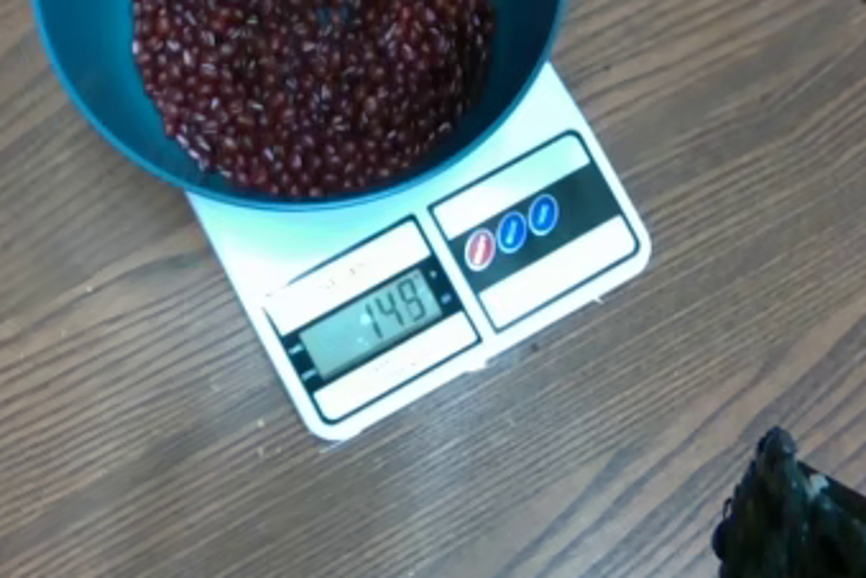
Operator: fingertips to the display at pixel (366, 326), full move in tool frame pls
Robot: Right 0.7 cm, down 11.1 cm, forward 19.4 cm.
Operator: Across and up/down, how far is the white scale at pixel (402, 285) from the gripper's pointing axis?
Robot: Right 2.0 cm, down 9.9 cm.
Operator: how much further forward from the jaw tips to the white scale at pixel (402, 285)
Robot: 20.3 cm.
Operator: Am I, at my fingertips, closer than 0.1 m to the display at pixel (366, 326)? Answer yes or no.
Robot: No.
